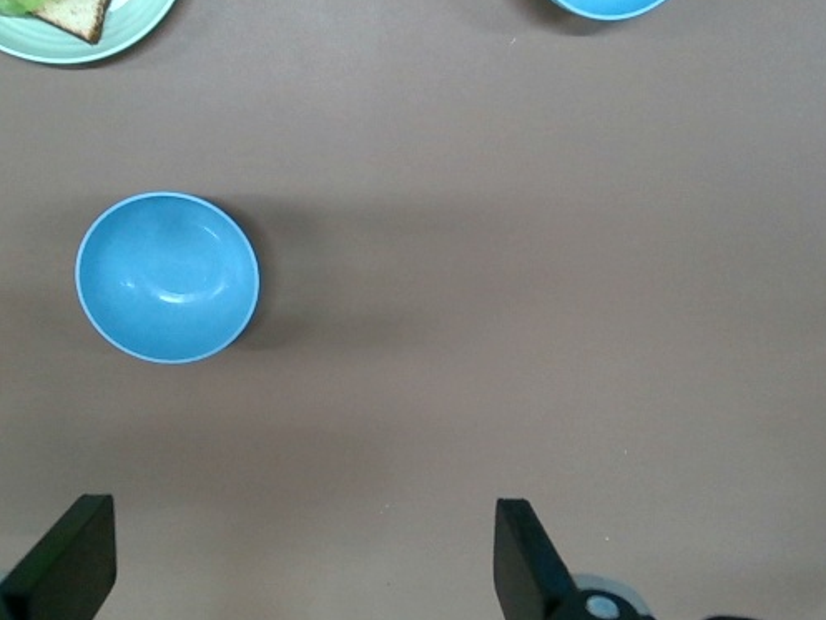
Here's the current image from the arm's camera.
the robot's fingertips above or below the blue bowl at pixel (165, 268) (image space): Below.
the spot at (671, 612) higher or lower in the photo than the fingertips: Lower.
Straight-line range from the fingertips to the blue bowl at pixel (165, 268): 0.39 meters.
